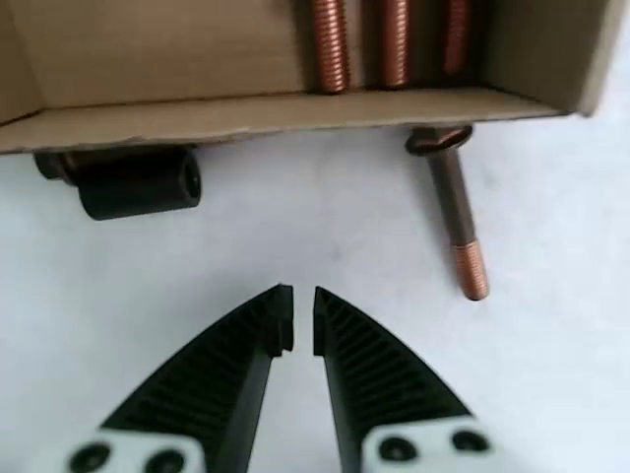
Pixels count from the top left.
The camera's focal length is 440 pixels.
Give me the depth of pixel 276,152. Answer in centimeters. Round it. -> 15 centimeters.
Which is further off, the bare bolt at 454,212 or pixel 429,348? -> Pixel 429,348.
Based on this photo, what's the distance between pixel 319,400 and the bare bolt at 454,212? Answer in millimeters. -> 107 millimeters.
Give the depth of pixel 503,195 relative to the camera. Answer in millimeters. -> 161 millimeters.
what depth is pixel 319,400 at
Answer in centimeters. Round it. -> 20 centimeters.
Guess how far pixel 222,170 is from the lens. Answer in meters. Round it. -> 0.16 meters.
